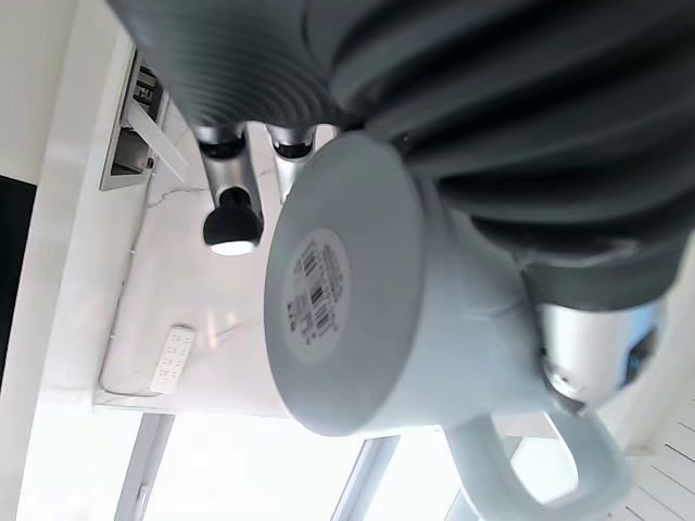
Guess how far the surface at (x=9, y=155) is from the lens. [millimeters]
355
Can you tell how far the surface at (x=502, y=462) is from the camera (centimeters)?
8.6
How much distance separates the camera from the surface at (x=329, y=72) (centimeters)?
6.4
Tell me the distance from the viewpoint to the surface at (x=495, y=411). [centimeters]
8.2
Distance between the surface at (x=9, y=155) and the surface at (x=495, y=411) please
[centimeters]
51.0
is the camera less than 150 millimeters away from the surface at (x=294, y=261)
Yep
